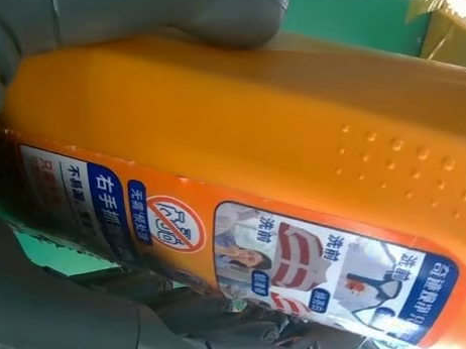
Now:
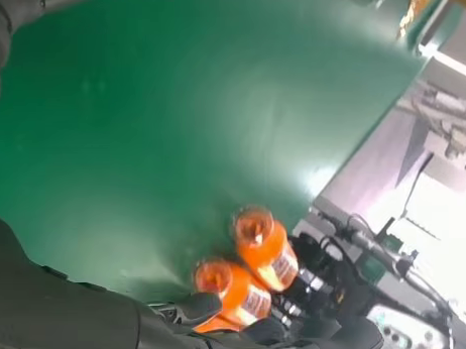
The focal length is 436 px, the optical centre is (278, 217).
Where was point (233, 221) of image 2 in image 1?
hidden
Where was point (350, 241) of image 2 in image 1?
hidden
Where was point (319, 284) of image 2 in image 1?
out of view
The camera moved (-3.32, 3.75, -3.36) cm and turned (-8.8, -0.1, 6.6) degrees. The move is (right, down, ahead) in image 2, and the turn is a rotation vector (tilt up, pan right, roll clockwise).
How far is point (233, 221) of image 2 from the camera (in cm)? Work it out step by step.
In image 1: hidden, so can't triangulate
Depth ≈ 57.6 cm
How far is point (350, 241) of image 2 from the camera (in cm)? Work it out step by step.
In image 1: hidden, so can't triangulate
Depth ≈ 198.0 cm
